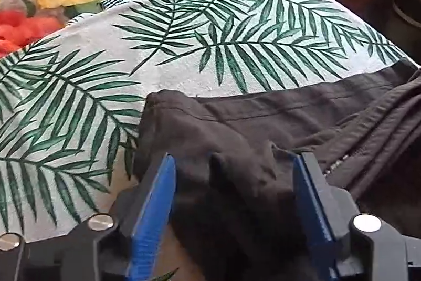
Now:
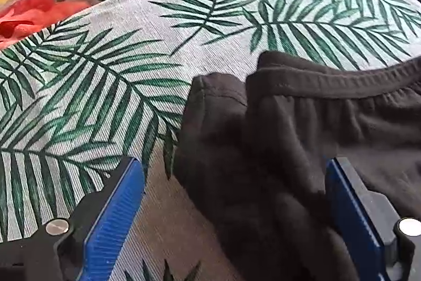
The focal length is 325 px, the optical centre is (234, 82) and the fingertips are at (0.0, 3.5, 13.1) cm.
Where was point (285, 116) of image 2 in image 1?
[229, 126]
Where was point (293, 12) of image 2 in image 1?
[240, 33]
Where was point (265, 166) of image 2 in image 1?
[213, 168]
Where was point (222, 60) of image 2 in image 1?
[174, 78]
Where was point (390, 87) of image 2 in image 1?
[327, 99]
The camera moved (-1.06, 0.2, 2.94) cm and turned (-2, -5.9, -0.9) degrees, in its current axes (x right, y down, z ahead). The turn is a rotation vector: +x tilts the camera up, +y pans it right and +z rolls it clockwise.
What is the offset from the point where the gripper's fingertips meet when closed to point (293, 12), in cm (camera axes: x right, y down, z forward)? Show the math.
In image 1: (240, 33)
Lens distortion: too large to triangulate
Estimated depth ≈ 22.6 cm
Right of the camera ≈ 4.2 cm
Down from the camera ≈ -5.0 cm
Offset = (right, down, depth) − fingertips = (4.2, -5.0, 22.6) − (0.0, 3.5, 13.1) = (4.2, -8.5, 9.5) cm
Between the fingers? no
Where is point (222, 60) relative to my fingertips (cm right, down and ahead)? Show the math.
In image 1: (174, 78)
Lens distortion: small
Corrected for the turn = (174, 78) rotated by (2, 5.9, 0.9) degrees = (208, 66)
Disparity in x = 208 − 222 = -14 px
Pixels from centre = 208 − 234 = -26 px
Depth = (focal length × move right − pixels from centre × move ahead) / disparity = (325 × (-1.06) − (-26) × 2.94) / (-14) = (-344.5 − (-76.44)) / (-14) = -268.06 / (-14) = 19.1 cm
Right of the camera = (x − centre x) × depth / focal length = (222 − 234) × 19.1 / 325 = -0.7 cm
Down from the camera = (y − centre y) × depth / focal length = (60 − 82) × 19.1 / 325 = -1.3 cm
Offset = (right, down, depth) − fingertips = (-0.7, -1.3, 19.1) − (0.0, 3.5, 13.1) = (-0.7, -4.8, 6.0) cm
Between the fingers? no
